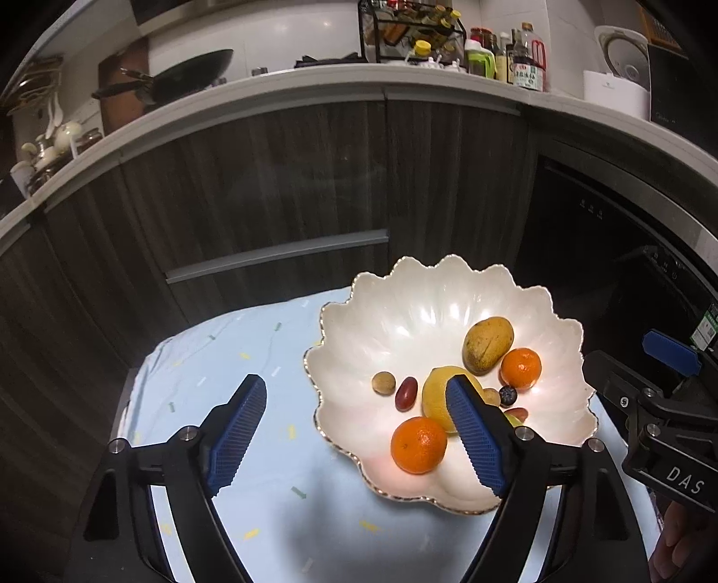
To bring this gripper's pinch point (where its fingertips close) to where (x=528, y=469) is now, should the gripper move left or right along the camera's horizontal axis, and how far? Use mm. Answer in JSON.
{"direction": "right", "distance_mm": 47}

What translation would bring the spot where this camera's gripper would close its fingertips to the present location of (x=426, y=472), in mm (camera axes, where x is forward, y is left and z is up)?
(63, -59, -103)

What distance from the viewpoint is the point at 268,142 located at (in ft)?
1.506

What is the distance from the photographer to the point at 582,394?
18.6 centimetres

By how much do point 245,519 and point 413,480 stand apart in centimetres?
15.1

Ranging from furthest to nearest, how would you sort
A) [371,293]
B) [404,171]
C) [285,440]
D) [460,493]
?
[404,171] → [371,293] → [285,440] → [460,493]

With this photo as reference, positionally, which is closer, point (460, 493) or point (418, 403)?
point (460, 493)

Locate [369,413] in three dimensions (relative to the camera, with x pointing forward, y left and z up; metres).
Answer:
(0.245, -0.013, -0.101)

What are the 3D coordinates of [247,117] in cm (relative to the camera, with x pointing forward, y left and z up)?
(41.4, 21.0, 36.4)

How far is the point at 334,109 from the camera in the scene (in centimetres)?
44.1

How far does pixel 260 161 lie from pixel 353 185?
0.680ft

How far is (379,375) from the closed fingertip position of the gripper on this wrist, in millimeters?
137

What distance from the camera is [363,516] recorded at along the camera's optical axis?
0.598 ft

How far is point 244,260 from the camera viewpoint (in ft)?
2.038

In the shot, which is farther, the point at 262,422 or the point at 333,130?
the point at 333,130

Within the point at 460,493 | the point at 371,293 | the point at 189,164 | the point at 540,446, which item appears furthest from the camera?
the point at 189,164

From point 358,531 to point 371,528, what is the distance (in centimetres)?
1.1

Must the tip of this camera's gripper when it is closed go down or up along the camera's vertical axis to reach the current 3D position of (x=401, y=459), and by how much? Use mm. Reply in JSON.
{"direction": "down", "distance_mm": 84}

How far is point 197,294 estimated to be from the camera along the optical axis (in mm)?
649

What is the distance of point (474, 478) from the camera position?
0.185 meters

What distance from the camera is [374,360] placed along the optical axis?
0.295 m

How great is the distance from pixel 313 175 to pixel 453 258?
36.0cm

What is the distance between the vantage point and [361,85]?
41.3 centimetres

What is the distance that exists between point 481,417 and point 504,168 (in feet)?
2.362

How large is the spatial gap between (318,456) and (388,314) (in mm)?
175

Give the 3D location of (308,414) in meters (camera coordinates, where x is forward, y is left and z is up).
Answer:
(0.260, 0.047, -0.109)

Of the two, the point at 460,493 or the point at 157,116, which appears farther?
the point at 157,116
